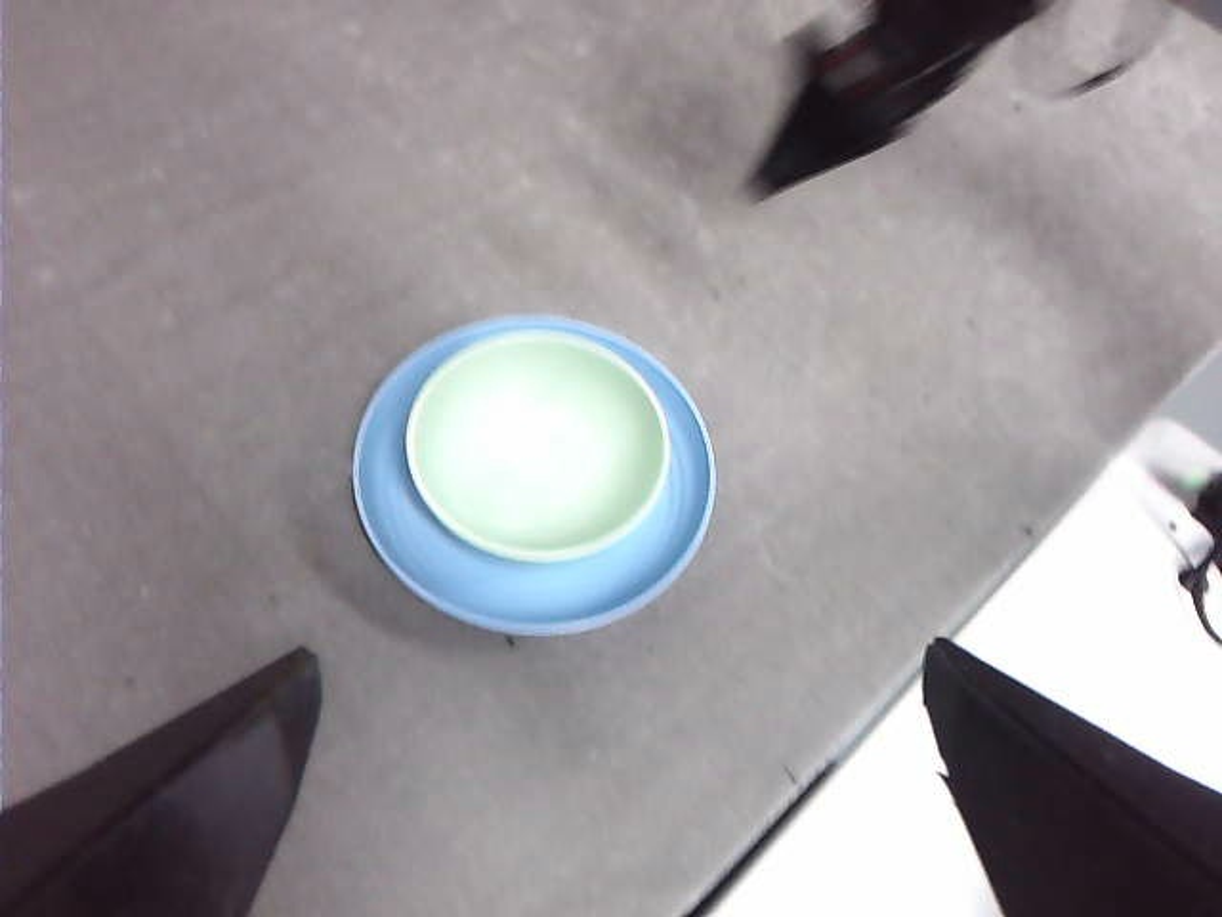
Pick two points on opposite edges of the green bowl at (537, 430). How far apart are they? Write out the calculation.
Actual size ≈ 14.7 cm
Edge pixels: (407, 447), (669, 447)
Size in pixels = 669 − 407 = 262 px
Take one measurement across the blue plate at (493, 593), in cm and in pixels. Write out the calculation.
Actual size ≈ 20.3 cm
Edge pixels: (354, 475), (715, 475)
Size in pixels = 715 − 354 = 361 px
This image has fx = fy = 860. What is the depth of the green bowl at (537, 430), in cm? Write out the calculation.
Depth = focal length × actual size ÷ size in pixels = 860 × 14.7 ÷ 262 = 48.3 cm
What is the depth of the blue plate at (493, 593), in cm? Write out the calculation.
Depth = focal length × actual size ÷ size in pixels = 860 × 20.3 ÷ 361 = 48.4 cm
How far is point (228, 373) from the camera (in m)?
0.514
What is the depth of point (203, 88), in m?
0.626
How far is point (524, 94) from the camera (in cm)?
66.8
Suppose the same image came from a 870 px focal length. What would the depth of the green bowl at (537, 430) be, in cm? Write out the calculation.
Depth = focal length × actual size ÷ size in pixels = 870 × 14.7 ÷ 262 = 48.8 cm
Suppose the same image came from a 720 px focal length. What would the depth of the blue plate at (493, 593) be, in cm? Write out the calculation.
Depth = focal length × actual size ÷ size in pixels = 720 × 20.3 ÷ 361 = 40.5 cm
